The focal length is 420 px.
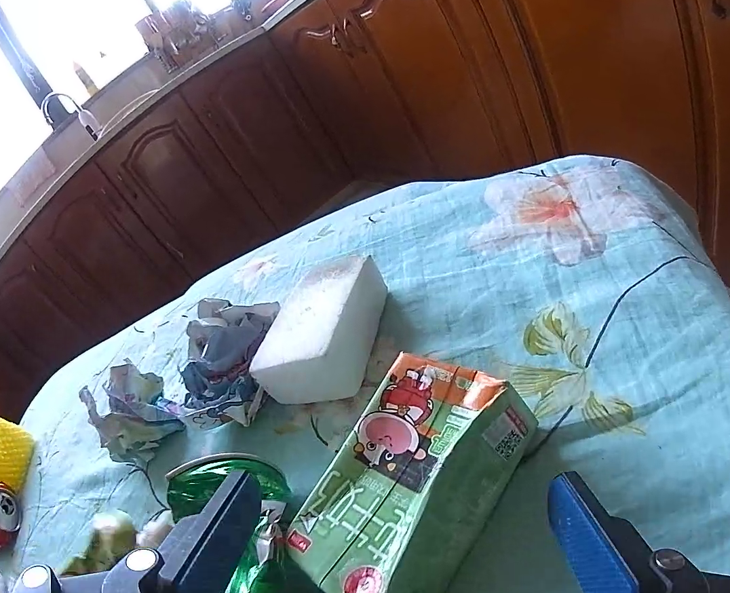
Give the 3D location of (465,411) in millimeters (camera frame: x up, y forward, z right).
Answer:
(-32, 112, 28)

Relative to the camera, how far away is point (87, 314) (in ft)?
4.068

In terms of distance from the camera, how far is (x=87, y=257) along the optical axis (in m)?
1.184

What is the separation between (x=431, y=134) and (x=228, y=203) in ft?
2.480

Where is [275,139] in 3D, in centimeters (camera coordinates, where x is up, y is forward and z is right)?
(55.3, 136.9, -31.6)

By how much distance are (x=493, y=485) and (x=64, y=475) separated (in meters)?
0.357

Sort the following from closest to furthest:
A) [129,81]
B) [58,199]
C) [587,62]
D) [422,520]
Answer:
1. [422,520]
2. [587,62]
3. [58,199]
4. [129,81]

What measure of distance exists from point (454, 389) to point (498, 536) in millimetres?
48

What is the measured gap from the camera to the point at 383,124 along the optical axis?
1.108m

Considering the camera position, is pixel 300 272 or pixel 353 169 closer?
pixel 300 272

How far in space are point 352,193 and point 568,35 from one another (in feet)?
3.389

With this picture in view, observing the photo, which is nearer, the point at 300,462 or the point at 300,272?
the point at 300,462

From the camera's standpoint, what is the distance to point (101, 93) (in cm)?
129.9

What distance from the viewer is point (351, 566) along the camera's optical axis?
9.4 cm

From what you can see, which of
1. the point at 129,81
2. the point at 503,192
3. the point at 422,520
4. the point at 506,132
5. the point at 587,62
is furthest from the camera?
the point at 129,81

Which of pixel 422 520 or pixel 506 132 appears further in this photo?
pixel 506 132

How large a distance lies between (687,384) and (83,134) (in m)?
1.897

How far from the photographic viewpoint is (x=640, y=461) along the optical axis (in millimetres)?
98

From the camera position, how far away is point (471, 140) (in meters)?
0.867

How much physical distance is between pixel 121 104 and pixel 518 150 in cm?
149.7

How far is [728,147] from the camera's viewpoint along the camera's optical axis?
38.0 cm

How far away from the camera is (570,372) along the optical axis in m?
0.135

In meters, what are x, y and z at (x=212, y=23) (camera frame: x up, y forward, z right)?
(1.108, 1.330, -0.619)
